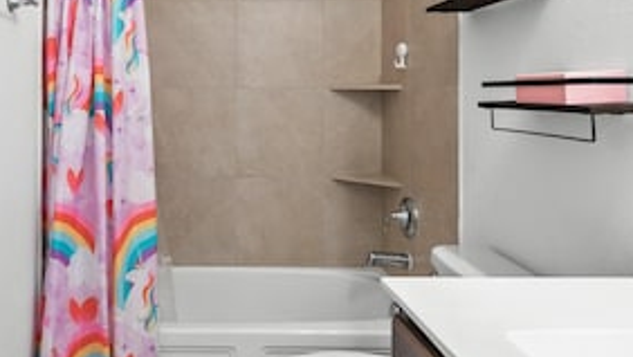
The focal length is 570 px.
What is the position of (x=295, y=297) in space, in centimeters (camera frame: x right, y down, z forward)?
(-12, 52, 270)

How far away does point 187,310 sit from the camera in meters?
2.62

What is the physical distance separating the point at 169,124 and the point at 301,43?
0.71 meters

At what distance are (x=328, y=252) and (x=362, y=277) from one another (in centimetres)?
18

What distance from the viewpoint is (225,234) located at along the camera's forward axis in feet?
8.70

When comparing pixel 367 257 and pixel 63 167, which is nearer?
pixel 63 167

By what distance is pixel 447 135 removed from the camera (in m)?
1.99

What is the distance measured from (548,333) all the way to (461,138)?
109cm

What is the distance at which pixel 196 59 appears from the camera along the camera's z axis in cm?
254

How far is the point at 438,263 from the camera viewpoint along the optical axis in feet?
5.88

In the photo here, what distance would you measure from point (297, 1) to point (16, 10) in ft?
4.69

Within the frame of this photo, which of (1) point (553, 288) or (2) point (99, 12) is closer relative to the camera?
(1) point (553, 288)

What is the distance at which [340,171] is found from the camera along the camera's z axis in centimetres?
272

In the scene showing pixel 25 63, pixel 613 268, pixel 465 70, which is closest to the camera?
pixel 613 268

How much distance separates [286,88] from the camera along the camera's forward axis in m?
2.64

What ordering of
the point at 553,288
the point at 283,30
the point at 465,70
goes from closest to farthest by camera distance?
the point at 553,288
the point at 465,70
the point at 283,30

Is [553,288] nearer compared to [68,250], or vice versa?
[553,288]

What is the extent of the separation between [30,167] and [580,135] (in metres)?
1.41

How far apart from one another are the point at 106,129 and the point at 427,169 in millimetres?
1123

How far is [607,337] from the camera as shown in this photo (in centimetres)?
88

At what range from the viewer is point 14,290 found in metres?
1.51

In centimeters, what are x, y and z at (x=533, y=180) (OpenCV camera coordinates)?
(49, -1, 153)

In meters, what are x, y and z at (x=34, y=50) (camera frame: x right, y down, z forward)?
(-0.86, -0.39, 1.59)
